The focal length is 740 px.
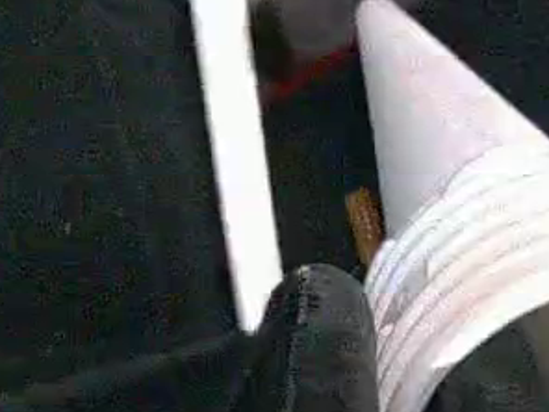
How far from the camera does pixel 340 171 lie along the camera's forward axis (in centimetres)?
54.7

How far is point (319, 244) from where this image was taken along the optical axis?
0.51 metres

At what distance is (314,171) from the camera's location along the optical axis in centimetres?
53.4

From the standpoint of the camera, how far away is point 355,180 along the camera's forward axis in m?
0.55

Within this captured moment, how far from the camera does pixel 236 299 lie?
16.51 inches
